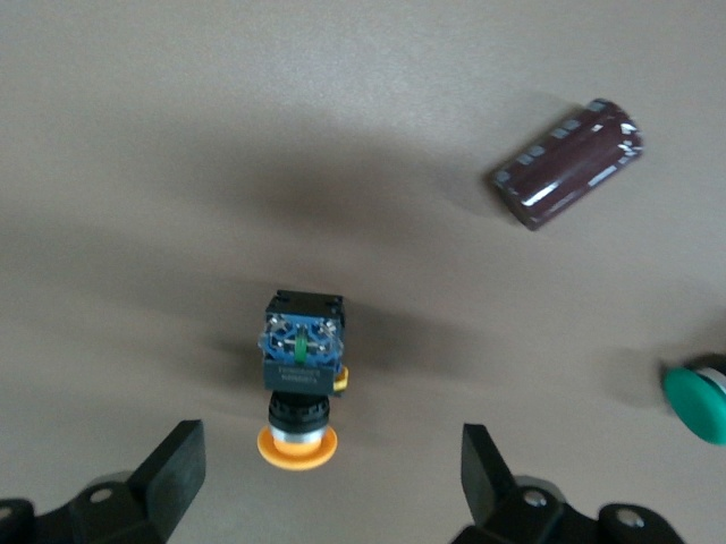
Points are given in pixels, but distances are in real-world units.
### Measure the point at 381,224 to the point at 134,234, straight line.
4.6 in

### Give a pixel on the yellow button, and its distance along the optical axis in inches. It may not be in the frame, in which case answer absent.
301,374, 7.7 in

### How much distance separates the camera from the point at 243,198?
7.9 in

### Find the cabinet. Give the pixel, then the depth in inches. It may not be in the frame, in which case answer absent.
absent

